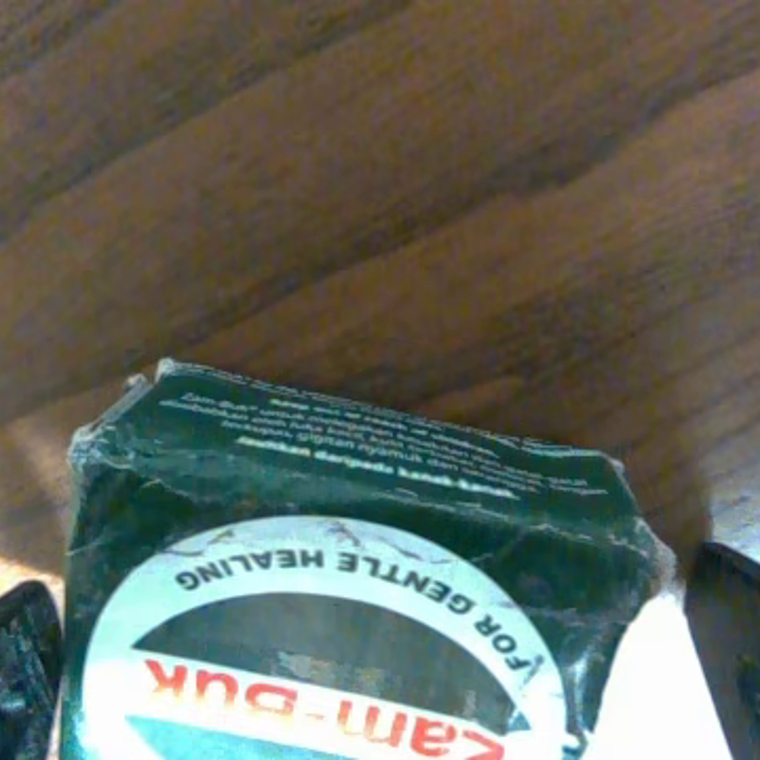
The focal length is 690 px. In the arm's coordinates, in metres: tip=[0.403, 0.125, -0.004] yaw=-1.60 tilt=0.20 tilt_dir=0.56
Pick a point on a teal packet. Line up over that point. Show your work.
Teal packet: pixel (364, 573)
Spot straight below the gripper: (353, 628)
Offset right in the image ≈ 0.003 m
Offset up in the image ≈ 0.021 m
Image right, in the arm's axes = (cos(yaw), sin(yaw)) = (cos(-1.60), sin(-1.60)) = (-0.029, -1.000)
Image up, in the arm's axes = (-sin(yaw), cos(yaw)) = (1.000, -0.029)
Move = offset right × image right + offset up × image up = 0.003 × (-0.029, -1.000) + 0.021 × (1.000, -0.029) = (0.021, -0.004) m
Goal = tip + move = (0.403, 0.125) + (0.021, -0.004) = (0.424, 0.121) m
Distance to move = √(0.021² + (-0.004)²) = 0.021 m
Lined up before the move (within 0.02 m)? 0.021 ≥ 0.02, so no
